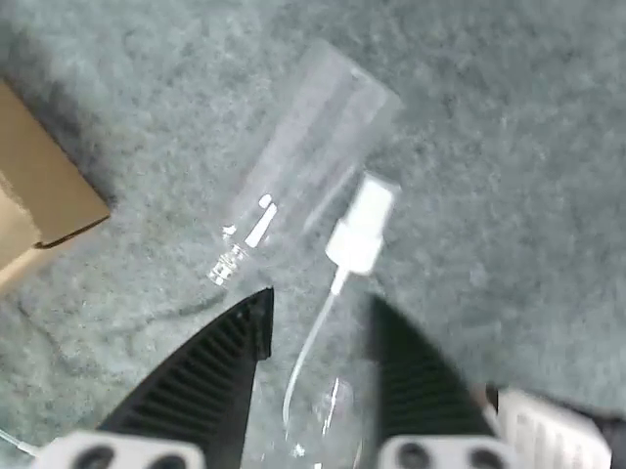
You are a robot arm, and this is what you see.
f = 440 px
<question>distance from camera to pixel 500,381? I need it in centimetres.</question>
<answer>23.1 cm</answer>
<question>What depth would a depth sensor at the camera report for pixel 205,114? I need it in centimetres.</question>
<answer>20.6 cm</answer>
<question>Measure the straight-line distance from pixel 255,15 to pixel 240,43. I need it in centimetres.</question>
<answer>1.3 cm</answer>
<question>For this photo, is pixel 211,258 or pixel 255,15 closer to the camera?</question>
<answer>Pixel 255,15</answer>
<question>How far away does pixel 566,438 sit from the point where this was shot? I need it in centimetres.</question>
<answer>21.3 cm</answer>
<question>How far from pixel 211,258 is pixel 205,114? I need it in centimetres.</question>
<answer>7.2 cm</answer>
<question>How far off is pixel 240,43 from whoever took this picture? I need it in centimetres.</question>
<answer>19.5 cm</answer>
